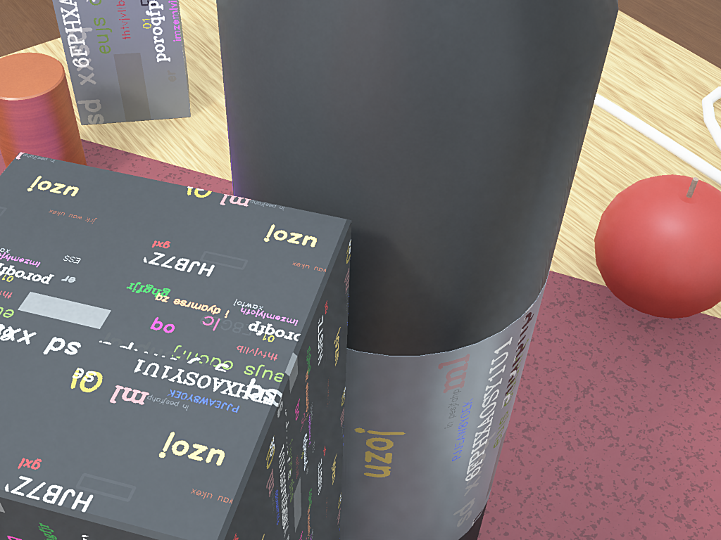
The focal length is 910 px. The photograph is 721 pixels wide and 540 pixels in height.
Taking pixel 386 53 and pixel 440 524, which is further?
pixel 440 524

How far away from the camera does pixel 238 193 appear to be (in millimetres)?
223

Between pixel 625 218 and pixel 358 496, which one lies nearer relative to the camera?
pixel 358 496

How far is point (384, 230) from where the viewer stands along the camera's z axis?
7.69 inches

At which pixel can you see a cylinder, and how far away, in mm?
(37, 110), 444 mm

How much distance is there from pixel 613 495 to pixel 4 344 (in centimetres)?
28.6

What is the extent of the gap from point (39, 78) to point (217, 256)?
0.317m

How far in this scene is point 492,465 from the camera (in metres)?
0.298

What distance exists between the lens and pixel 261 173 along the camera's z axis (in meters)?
0.203

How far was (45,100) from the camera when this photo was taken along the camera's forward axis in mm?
443

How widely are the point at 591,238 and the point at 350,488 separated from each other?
261 mm

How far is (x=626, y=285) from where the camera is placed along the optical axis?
1.374 feet

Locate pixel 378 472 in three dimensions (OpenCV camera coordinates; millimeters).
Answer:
(5, 59, 265)

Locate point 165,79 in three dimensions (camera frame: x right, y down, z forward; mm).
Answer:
(-112, -110, 524)

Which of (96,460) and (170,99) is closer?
(96,460)

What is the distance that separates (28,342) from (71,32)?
37.7 cm

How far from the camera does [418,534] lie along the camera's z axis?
0.296m

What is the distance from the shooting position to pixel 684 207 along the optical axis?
40.6 cm
